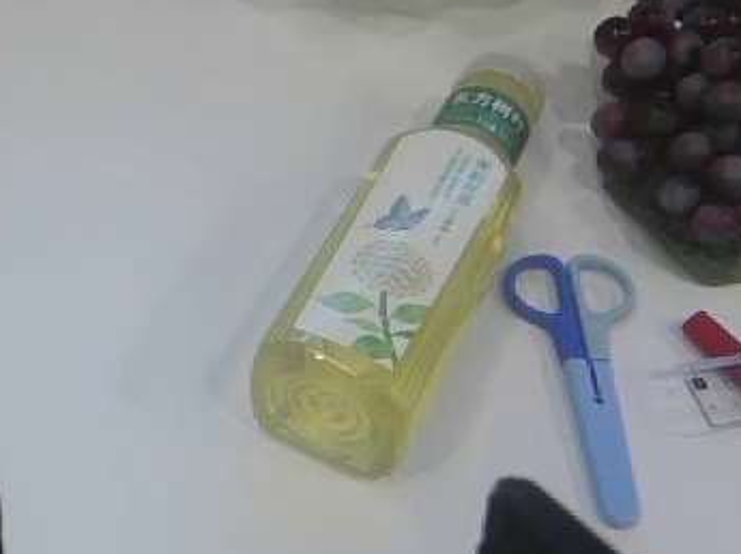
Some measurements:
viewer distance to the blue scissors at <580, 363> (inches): 17
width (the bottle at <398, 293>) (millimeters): 61
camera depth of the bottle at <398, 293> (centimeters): 37
